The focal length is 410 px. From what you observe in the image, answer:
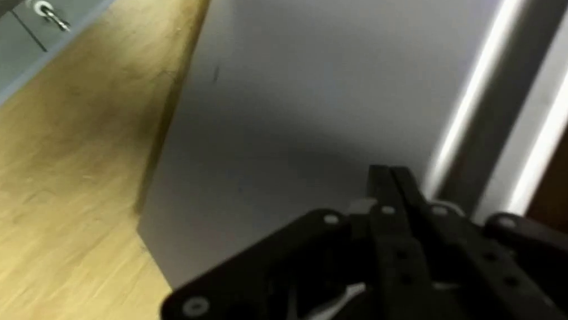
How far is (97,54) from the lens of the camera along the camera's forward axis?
15.41 inches

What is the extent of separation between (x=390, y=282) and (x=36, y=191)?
411mm

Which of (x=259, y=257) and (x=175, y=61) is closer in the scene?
(x=259, y=257)

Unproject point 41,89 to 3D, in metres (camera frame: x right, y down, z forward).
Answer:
(-0.215, -0.063, 0.378)

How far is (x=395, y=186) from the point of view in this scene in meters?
0.146

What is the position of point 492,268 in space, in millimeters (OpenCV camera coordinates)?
(47, 24, 90)

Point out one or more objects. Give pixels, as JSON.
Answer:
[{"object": "handle", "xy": [49, 13]}]

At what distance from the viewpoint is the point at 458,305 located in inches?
3.46

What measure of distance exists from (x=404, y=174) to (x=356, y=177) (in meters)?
0.041

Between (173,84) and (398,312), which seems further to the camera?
(173,84)

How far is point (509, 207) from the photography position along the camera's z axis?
0.143 meters

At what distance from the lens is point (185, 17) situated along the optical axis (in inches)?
16.37

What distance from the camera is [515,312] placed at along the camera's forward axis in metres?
0.074

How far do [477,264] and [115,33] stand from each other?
1.277ft

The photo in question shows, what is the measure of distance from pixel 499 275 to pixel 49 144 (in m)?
0.410

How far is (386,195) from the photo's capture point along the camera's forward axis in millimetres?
136

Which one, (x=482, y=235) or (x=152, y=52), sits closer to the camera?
(x=482, y=235)

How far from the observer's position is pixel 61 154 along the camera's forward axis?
15.99 inches
